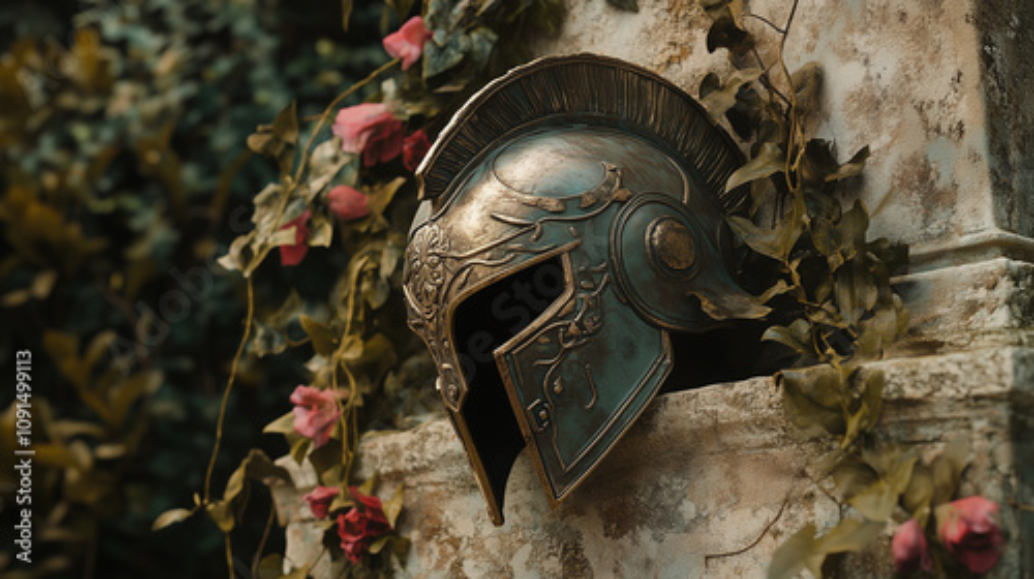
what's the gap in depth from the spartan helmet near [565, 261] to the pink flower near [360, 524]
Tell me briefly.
Around 0.170 metres, I think.

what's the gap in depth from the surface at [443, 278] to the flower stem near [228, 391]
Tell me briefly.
Around 0.281 metres, I think.

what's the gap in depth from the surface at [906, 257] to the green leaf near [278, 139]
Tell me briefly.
Around 0.313 metres, I think.

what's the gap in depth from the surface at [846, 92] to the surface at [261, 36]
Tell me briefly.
Around 0.601 metres, I think.

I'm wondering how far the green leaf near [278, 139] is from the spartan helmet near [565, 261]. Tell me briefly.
The distance is about 0.409 metres.

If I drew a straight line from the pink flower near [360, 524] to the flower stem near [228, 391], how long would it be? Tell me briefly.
0.201 metres or so.

